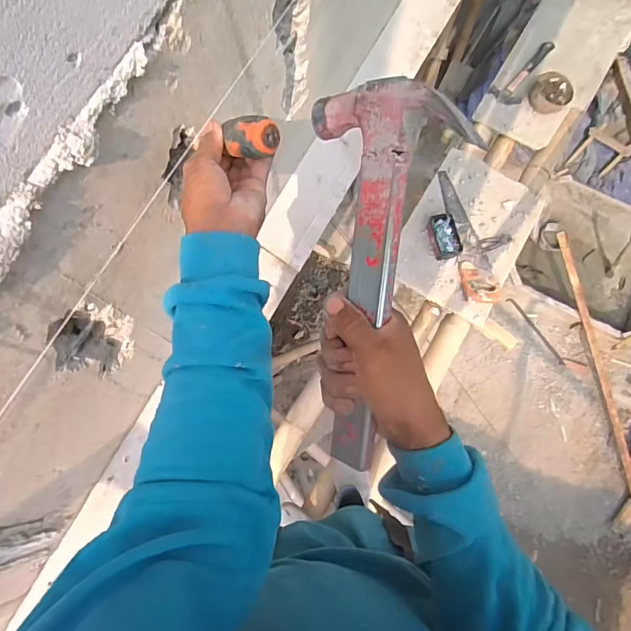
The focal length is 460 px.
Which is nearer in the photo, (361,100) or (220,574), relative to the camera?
(220,574)

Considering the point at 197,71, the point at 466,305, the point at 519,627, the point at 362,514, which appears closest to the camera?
the point at 519,627

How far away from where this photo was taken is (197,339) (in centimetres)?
33.8

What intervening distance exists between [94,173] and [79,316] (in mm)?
162

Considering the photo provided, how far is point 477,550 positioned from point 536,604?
0.05 metres

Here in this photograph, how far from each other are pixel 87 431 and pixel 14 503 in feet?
0.34

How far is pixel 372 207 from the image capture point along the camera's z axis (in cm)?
32.6

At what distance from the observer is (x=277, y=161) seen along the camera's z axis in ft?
2.31

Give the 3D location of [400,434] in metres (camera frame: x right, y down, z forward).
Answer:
(0.061, 0.086, 0.329)

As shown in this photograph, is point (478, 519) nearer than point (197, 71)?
Yes

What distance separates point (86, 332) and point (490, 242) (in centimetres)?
128.3

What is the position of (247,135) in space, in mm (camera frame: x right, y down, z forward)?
(-58, -153, 391)

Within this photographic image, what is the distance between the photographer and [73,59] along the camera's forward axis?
0.32 m

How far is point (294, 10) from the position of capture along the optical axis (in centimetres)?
56.7

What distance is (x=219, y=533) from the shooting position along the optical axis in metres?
0.28

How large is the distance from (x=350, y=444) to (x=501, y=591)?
0.14m

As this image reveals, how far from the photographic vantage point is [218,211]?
0.36 metres

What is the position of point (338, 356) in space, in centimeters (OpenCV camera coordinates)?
(1.7, 3.0, 34.2)

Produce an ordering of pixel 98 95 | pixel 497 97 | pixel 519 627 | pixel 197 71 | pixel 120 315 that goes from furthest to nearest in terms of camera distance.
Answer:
pixel 497 97 > pixel 120 315 > pixel 197 71 > pixel 98 95 > pixel 519 627

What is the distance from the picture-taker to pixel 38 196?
338 mm

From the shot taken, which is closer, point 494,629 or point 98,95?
point 494,629

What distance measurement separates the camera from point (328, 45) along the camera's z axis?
2.209 ft

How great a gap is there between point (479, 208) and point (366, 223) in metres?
1.29
